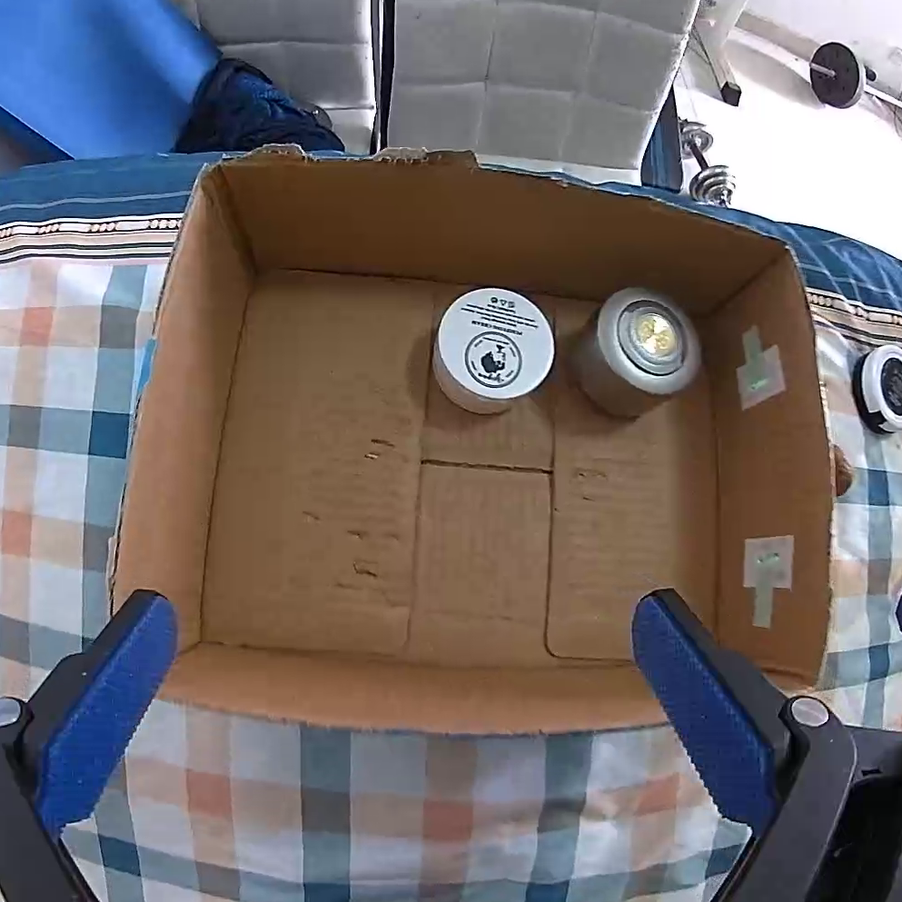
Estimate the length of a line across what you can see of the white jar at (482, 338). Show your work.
True size ≈ 6.5 cm
Endpoints: (452, 301), (527, 394)
Apparent size = √((527 − 452)² + (394 − 301)²) = 119 px
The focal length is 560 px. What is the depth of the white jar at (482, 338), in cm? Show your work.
Distance = focal length × true size / apparent size = 560 × 6.5 / 119 = 30.6 cm
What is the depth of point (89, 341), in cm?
32.3
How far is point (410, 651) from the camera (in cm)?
28.7
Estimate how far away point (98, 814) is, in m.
0.255
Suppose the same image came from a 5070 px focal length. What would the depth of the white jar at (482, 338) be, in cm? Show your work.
Distance = focal length × true size / apparent size = 5070 × 6.5 / 119 = 276.9 cm
